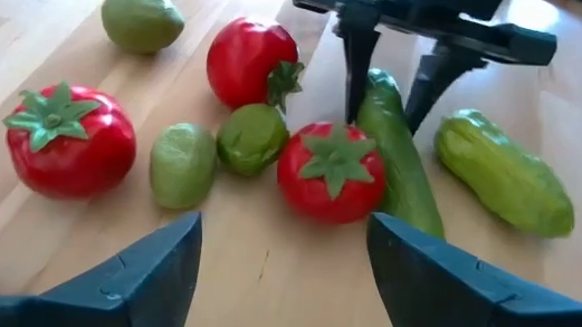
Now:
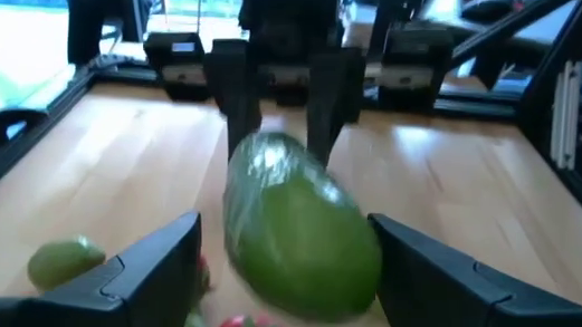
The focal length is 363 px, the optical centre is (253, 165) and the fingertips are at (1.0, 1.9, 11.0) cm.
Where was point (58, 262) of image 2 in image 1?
[137, 11]
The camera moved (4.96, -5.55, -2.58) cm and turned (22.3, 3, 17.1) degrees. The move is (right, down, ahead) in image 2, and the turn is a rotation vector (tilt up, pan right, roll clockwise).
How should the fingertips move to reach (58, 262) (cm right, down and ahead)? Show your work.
Same point in image 1: (137, 11)
Lens distortion: small
Without the rotation = (137, 11) rotated by (-22.3, -3, -17.1) degrees = (106, 198)
Parallax in y = 198 − 262 = -64 px
Pixels from centre = 198 − 165 = 33 px
Depth = (focal length × move down − pixels from centre × move ahead) / parallax = (363 × (-5.55) − 33 × (-2.58)) / (-64) = (-2014.65 − (-85.14)) / (-64) = -1929.51 / (-64) = 30.1 cm
Right of the camera ≈ -16.4 cm
Down from the camera ≈ 8.1 cm
From the fingertips = (right, down, depth) − fingertips = (-16.4, 8.1, 30.1) − (1.0, 1.9, 11.0) = (-17.4, 6.2, 19.1) cm
Between the fingers? no
